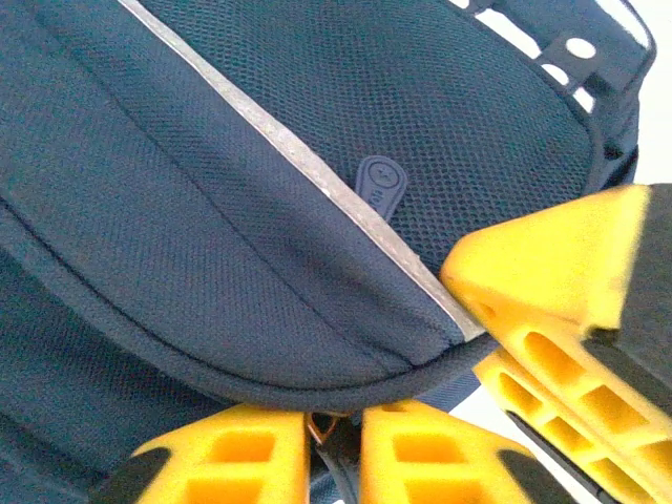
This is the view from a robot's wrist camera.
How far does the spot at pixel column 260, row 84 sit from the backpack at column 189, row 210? Somewhere around 1.7 in.
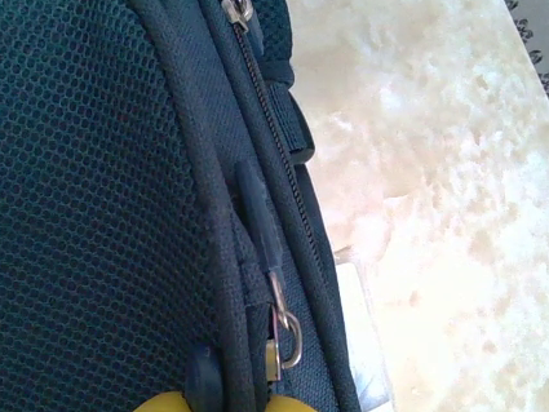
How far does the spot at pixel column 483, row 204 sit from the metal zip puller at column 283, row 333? Somewhere around 13.5 in.
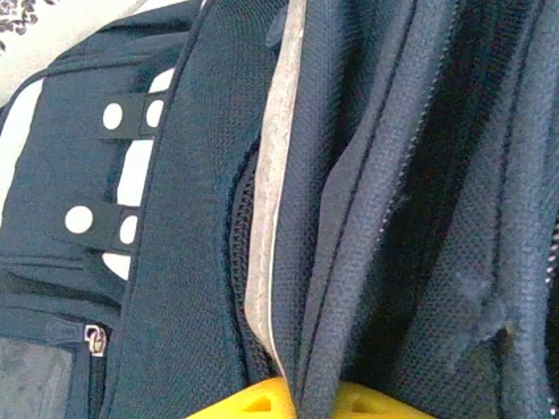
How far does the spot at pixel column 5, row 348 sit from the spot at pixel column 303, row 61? Somewhere around 11.8 in.
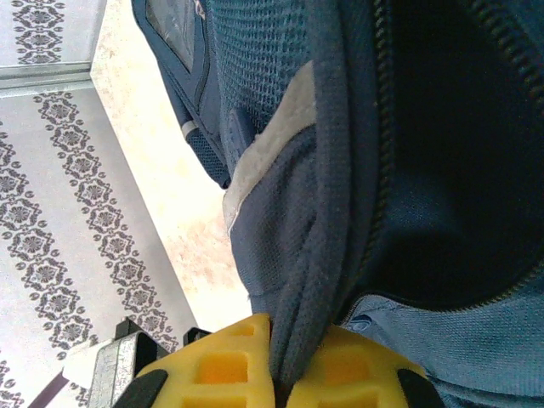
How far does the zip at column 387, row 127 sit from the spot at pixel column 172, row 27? Somewhere around 10.5 in.
